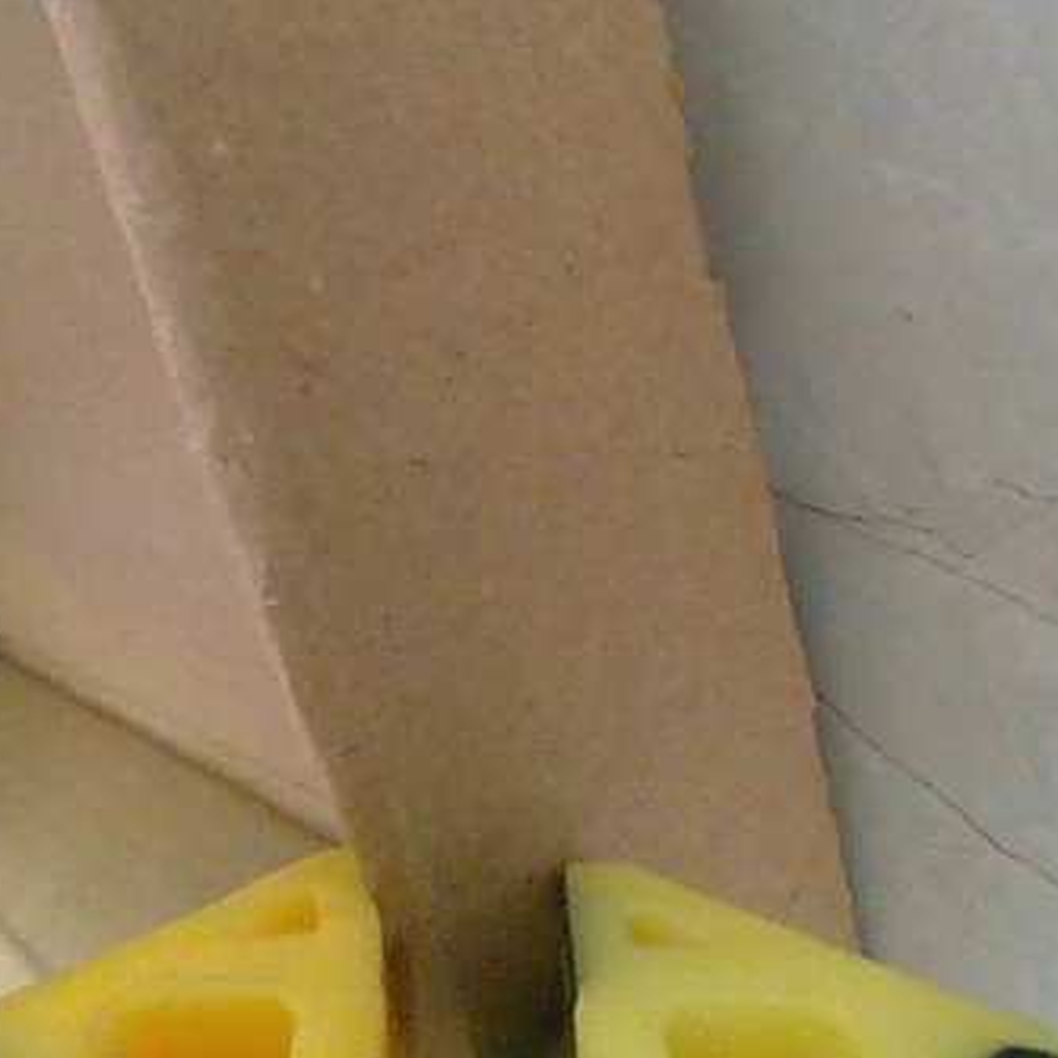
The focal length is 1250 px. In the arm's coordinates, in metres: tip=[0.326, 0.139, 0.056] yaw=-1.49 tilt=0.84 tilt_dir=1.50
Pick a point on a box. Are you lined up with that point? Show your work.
Box: at (112, 121)
Where the gripper would land if it went straight down: (713, 781)
Error right in the image ≈ -0.006 m
Error up in the image ≈ 0.059 m
Image right, in the arm's axes = (cos(yaw), sin(yaw)) = (cos(-1.49), sin(-1.49)) = (0.081, -0.997)
Image up, in the arm's axes = (-sin(yaw), cos(yaw)) = (0.997, 0.081)
Move = error right · image right + error up · image up = -0.006 · (0.081, -0.997) + 0.059 · (0.997, 0.081) = (0.058, 0.011) m
Target = tip + move = (0.326, 0.139) + (0.058, 0.011) = (0.384, 0.150) m
Distance to move = √(0.058² + 0.011²) = 0.059 m
Lined up (within 0.02 m)? 0.059 ≥ 0.02, so no
